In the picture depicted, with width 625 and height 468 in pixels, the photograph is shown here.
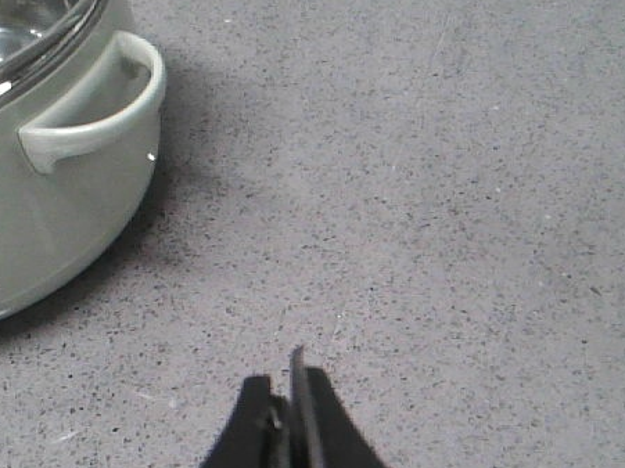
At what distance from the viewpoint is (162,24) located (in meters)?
0.513

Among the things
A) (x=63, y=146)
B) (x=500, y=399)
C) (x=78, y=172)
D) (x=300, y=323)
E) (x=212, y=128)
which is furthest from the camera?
(x=212, y=128)

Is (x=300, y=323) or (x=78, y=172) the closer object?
(x=78, y=172)

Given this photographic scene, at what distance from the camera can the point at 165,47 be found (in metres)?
0.495

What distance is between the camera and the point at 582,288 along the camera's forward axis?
0.373 metres

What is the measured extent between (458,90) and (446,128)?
0.040 metres

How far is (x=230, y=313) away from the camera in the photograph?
35.6 centimetres

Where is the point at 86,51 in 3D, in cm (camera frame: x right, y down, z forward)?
(-9.5, -7.6, 28.3)

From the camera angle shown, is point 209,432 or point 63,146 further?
point 209,432

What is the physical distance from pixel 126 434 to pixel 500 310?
19.8 centimetres

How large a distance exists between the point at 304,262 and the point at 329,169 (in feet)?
0.239

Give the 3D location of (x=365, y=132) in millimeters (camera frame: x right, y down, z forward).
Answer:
(34, -66, 445)

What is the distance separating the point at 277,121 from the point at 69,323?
18.8cm

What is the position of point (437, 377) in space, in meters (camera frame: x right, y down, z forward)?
(0.061, 0.070, 0.337)

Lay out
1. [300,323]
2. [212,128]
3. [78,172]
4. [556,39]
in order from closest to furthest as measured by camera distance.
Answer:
1. [78,172]
2. [300,323]
3. [212,128]
4. [556,39]

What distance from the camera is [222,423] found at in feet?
1.044

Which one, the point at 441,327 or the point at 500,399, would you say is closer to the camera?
the point at 500,399

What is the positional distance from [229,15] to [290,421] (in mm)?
470

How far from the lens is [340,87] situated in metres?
0.472

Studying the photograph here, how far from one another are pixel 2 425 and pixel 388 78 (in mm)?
326

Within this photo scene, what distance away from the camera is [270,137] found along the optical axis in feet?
1.443

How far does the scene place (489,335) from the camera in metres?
0.354

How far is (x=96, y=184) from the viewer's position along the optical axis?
0.311m
